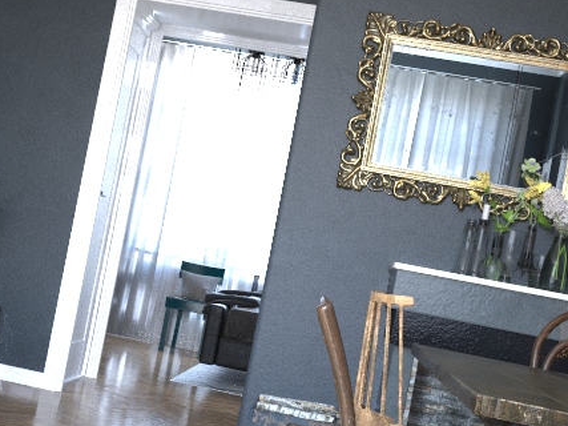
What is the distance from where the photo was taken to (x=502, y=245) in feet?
16.0

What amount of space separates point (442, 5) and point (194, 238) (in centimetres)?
602

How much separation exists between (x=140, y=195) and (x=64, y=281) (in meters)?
4.68

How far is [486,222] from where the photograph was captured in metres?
4.91

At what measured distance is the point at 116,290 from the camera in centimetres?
1090

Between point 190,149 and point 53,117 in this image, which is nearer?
point 53,117

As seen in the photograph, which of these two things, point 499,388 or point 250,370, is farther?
point 250,370

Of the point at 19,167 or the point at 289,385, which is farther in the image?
the point at 19,167

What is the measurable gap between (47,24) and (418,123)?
2361mm

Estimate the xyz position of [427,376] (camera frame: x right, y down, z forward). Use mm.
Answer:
(590, 677, 5018)

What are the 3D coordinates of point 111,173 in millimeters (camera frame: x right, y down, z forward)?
(-1026, -233, 6944)

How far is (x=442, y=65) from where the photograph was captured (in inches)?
202

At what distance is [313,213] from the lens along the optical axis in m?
5.12

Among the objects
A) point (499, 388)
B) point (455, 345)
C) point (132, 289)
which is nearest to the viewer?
point (499, 388)

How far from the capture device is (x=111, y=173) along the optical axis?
6944 mm

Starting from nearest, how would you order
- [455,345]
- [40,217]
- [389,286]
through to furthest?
[455,345] → [389,286] → [40,217]

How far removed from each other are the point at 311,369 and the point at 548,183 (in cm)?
124

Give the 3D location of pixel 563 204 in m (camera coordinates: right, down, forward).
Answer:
(1.06, -0.03, 4.69)

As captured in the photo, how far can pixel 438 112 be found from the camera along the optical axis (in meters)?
5.11

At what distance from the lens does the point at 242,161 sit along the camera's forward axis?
35.6 ft

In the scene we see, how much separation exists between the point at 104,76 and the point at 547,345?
294cm

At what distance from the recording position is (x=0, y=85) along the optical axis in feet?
21.0

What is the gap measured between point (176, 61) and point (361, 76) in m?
6.04
